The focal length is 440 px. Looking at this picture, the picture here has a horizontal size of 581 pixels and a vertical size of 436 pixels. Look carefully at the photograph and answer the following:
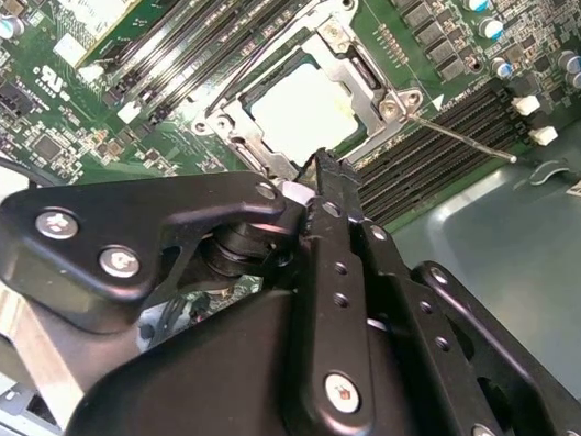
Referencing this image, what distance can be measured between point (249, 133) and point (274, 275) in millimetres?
123

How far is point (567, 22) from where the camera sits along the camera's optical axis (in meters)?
0.192

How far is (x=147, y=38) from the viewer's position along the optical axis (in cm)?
19.8

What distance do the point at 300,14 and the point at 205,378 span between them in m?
0.174

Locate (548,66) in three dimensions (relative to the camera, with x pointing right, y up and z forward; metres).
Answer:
(0.124, 0.073, 0.203)

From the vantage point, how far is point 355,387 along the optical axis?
0.067 m

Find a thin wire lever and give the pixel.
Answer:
(465,138)

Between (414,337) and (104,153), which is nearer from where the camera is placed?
(414,337)

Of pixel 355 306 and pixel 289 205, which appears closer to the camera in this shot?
pixel 355 306

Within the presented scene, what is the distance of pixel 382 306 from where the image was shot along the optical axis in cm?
9.6

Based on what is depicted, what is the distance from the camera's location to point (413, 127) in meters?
0.222

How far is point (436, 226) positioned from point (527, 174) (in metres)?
0.054

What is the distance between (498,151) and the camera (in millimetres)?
224

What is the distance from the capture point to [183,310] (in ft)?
1.036

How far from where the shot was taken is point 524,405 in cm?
8.6

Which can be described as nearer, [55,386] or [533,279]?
[55,386]

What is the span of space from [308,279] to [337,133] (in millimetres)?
142

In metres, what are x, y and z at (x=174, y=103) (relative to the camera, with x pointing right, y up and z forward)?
(-0.058, 0.057, 0.217)
